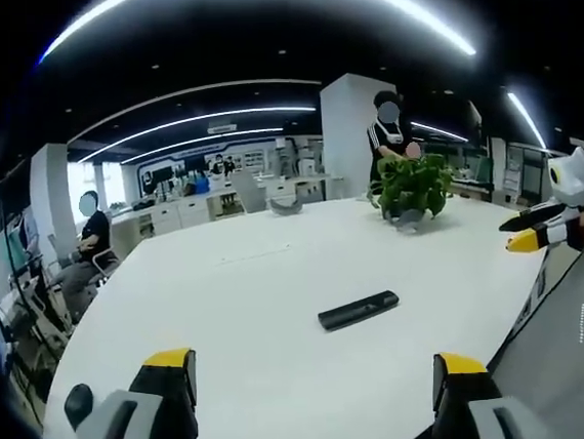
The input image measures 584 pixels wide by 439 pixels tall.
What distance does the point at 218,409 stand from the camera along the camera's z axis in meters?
0.179

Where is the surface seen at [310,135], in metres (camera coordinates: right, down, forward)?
(0.392, -1.922, 4.702)

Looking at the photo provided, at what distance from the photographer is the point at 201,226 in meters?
1.090

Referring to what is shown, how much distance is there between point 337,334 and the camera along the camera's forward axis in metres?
0.295

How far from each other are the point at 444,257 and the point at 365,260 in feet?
0.738

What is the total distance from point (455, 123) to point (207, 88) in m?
4.401

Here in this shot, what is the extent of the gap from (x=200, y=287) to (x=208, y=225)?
656 millimetres

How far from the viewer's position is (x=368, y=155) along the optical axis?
2797mm

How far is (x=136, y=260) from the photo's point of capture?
729 mm

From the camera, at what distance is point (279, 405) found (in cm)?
18.6

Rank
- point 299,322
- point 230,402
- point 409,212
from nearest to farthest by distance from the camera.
1. point 230,402
2. point 299,322
3. point 409,212

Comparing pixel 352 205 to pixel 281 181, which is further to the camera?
pixel 281 181

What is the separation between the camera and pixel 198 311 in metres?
0.391

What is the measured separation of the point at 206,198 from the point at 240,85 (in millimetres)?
2128

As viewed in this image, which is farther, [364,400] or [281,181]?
[281,181]

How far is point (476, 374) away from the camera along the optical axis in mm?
48

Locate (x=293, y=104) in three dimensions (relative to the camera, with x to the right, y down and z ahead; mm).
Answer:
(-28, -2402, 4053)

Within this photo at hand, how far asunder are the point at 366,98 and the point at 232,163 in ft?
10.483

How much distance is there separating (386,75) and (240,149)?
3.461 m

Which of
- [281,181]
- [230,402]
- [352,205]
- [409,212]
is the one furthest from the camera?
[281,181]

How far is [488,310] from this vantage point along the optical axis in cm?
24.9

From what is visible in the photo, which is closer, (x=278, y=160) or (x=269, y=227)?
(x=269, y=227)

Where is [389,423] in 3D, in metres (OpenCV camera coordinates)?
(0.099, 0.216, 0.136)
